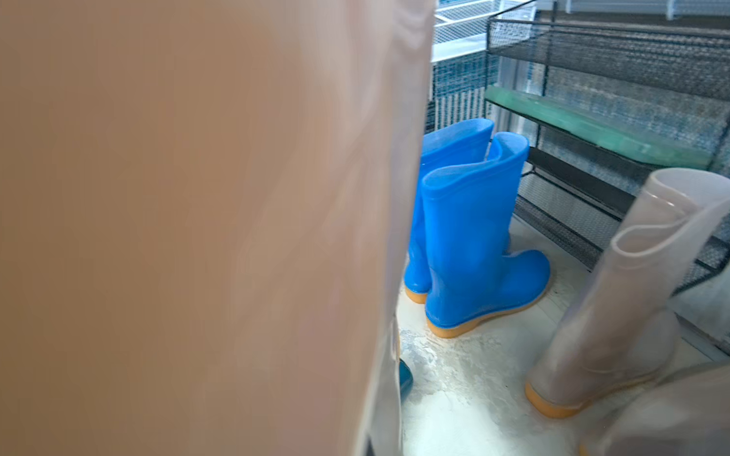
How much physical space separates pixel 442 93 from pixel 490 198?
294mm

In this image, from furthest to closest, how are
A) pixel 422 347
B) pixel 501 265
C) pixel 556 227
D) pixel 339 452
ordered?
pixel 556 227 → pixel 422 347 → pixel 501 265 → pixel 339 452

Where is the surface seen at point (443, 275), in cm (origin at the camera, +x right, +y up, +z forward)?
(10.6, -6.3, 47.9)

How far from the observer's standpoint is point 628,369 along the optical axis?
0.43m

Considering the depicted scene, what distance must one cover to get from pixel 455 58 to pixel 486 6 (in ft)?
0.35

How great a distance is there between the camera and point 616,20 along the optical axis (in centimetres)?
51.6

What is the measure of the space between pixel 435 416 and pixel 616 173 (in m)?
0.47

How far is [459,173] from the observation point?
40.3 cm

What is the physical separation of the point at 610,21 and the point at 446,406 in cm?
55.9

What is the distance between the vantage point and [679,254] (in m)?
0.33

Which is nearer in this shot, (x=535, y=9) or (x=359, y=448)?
(x=359, y=448)

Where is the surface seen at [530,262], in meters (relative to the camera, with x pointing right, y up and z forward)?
(0.266, -0.053, 0.580)

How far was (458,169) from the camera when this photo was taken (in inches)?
16.08

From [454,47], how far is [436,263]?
0.35 meters

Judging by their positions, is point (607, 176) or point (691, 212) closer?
point (691, 212)

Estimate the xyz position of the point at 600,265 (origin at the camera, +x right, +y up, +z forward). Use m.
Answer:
(0.220, -0.033, 0.342)

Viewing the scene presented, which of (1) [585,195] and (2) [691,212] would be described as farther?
(1) [585,195]

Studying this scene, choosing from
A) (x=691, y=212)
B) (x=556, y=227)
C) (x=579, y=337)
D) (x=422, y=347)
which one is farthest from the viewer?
(x=556, y=227)

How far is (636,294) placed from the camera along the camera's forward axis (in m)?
0.34

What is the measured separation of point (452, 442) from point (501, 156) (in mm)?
346

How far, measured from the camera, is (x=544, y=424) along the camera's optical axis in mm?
447

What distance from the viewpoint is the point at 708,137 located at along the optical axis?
1.576 feet

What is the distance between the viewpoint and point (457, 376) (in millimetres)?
502
